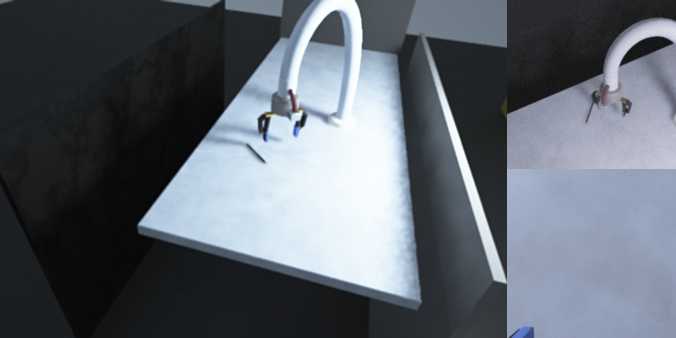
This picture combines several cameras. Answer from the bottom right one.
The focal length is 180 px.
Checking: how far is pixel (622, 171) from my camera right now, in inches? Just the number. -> 4.7
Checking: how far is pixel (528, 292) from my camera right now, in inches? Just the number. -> 5.4
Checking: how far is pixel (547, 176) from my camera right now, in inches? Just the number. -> 5.0
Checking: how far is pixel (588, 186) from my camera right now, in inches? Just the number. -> 4.9
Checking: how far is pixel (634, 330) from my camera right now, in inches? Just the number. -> 5.1
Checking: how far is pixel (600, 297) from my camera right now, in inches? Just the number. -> 5.1
